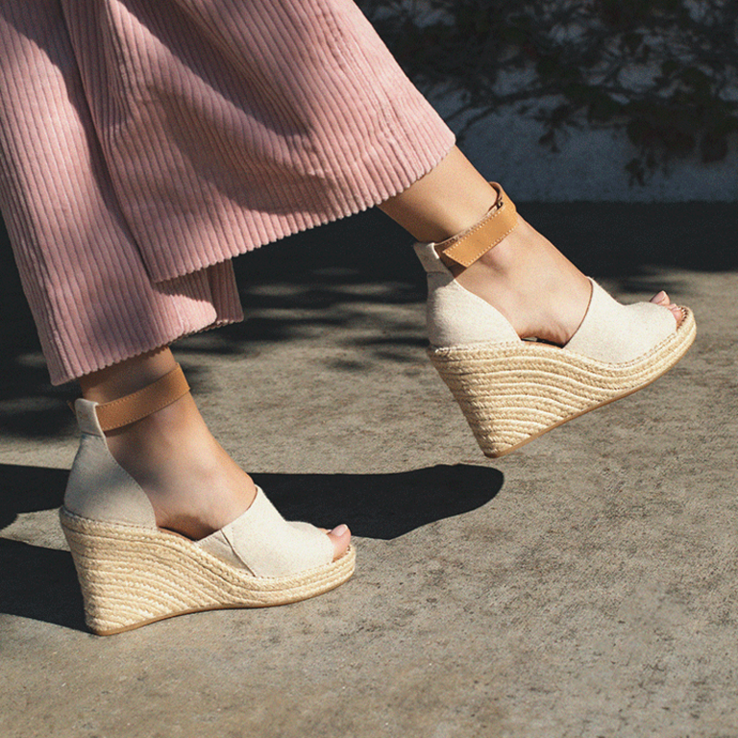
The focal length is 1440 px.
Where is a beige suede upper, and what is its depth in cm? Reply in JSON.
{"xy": [228, 543], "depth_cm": 116.7}
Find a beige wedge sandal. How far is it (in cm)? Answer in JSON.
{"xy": [172, 559], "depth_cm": 116.7}
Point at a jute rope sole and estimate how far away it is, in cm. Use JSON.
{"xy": [172, 577], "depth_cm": 116.9}
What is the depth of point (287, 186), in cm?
109.0
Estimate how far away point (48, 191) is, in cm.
108.0
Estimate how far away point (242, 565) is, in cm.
117.3
